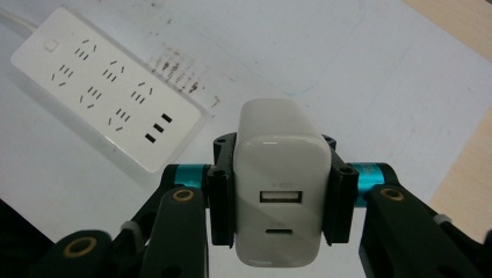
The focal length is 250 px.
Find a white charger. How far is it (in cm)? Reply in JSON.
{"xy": [282, 153], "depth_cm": 7.8}
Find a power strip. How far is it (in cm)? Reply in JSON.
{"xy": [137, 112], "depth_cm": 27.7}
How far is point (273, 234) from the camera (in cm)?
8.8
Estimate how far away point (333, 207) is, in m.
0.082
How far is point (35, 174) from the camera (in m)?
0.294
